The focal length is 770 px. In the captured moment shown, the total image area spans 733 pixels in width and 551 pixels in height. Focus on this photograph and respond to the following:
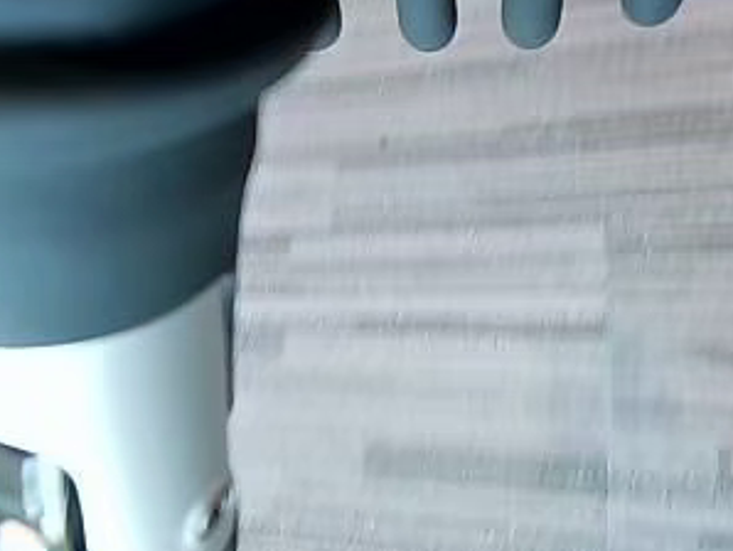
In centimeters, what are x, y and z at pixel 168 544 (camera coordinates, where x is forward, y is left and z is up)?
(10.6, 2.5, -3.5)

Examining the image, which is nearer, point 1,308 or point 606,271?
point 1,308

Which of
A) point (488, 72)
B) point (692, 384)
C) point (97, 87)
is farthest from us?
point (488, 72)

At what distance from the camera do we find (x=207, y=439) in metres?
0.095

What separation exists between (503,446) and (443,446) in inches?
2.03

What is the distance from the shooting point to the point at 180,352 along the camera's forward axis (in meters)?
0.077

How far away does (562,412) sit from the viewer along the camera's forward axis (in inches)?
25.52

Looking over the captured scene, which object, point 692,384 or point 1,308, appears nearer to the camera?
point 1,308

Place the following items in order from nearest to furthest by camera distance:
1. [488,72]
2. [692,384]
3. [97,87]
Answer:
[97,87], [692,384], [488,72]

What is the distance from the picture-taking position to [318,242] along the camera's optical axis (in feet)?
2.521

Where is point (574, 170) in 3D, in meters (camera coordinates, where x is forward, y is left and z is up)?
(0.675, -0.184, 0.092)

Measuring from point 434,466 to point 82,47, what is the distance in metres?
0.664

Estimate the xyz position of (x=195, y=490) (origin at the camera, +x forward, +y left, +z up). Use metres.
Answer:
(0.102, 0.021, -0.027)

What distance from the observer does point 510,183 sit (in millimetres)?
698

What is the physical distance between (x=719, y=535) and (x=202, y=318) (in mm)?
613

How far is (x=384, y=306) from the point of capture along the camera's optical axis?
2.388ft

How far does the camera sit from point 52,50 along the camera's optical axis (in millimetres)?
47

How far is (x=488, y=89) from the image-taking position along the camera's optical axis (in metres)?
0.723

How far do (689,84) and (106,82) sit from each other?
68.3 centimetres

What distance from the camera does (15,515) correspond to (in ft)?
0.295

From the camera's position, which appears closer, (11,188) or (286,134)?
(11,188)

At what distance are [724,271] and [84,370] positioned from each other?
0.623 m

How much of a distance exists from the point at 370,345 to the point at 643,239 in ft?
0.850
